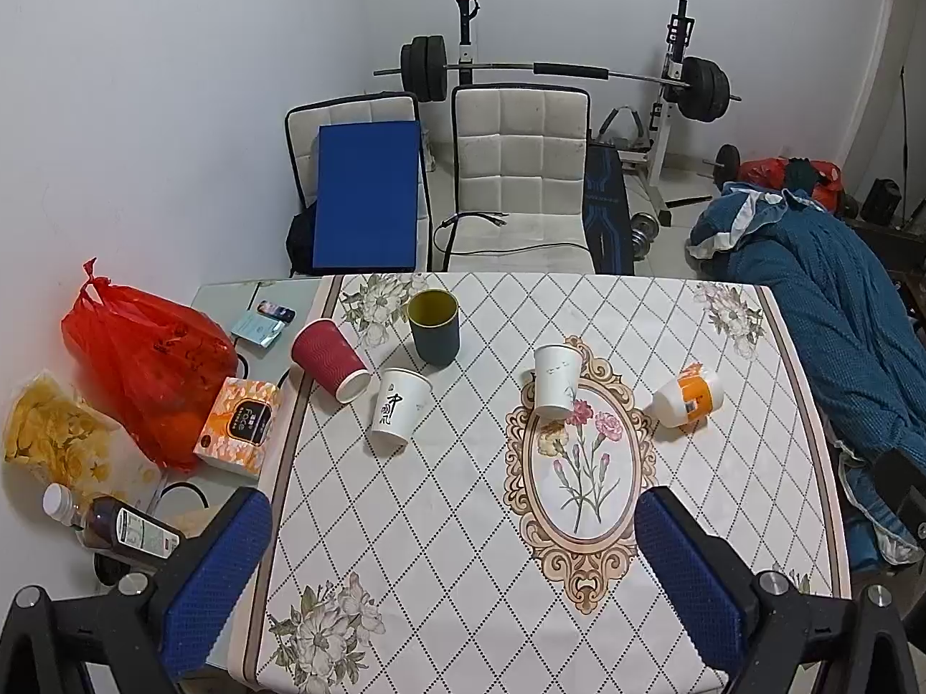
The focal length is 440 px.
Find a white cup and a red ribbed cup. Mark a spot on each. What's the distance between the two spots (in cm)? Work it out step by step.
White cup: at (555, 379), depth ≈ 57.4 cm
Red ribbed cup: at (329, 359), depth ≈ 61.0 cm
Difference in the image plane ≈ 31.3 cm
Depth difference = 61.0 - 57.4 = 3.6 cm
Total distance = √(difference in the image plane² + depth difference²) = √(31.3² + 3.6²) = 31.5 cm
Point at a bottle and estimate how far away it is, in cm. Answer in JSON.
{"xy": [120, 526], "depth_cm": 37.9}
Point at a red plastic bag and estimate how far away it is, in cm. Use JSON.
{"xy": [145, 361], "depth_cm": 51.2}
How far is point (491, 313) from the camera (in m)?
0.72
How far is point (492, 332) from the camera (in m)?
0.70
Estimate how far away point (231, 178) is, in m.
0.89
